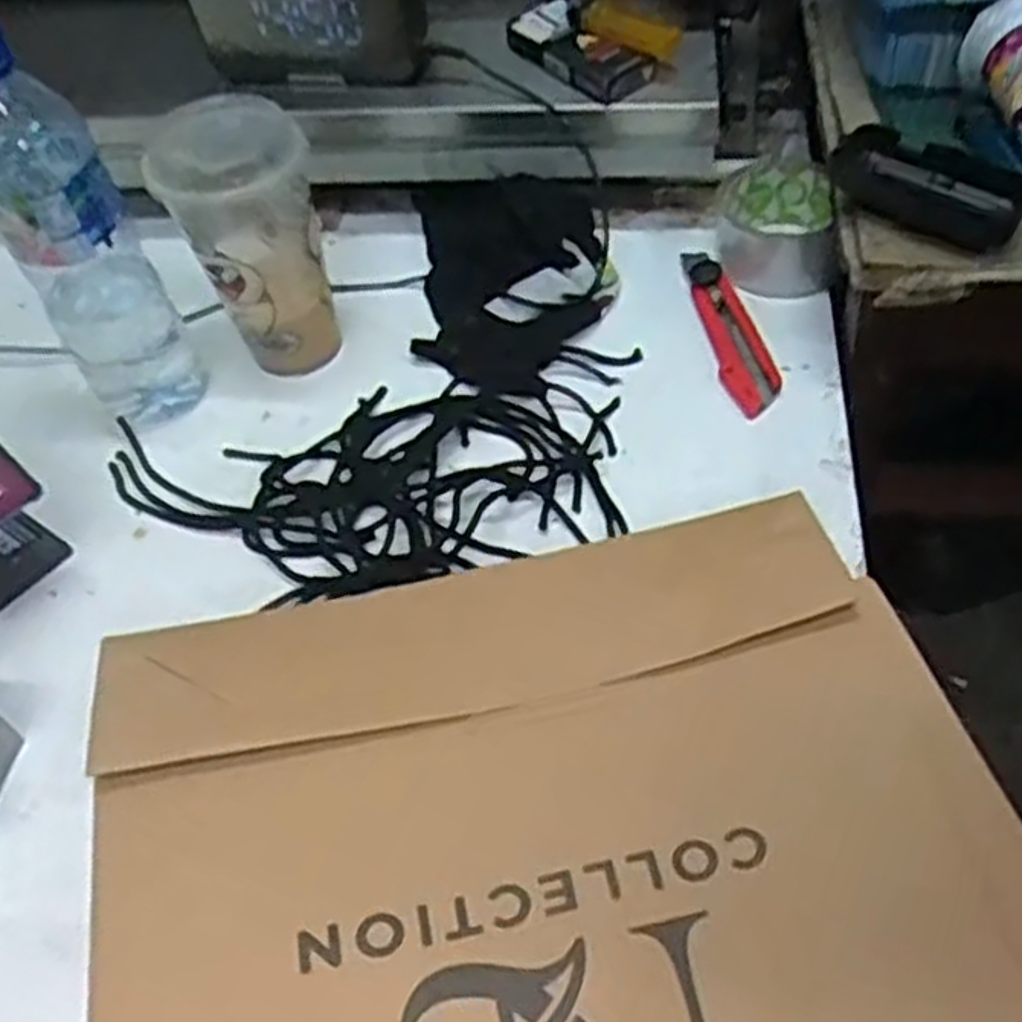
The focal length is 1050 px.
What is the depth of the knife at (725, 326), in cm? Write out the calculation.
Edge pixels: (688, 252), (767, 410)
Actual size across the line of sight: about 11.5 cm
Apparent size = sqrt((767 - 688)^2 + (410 - 252)^2) = 177 px
Depth = focal length * actual size / apparent size = 1050 * 11.5 / 177 = 68.2 cm
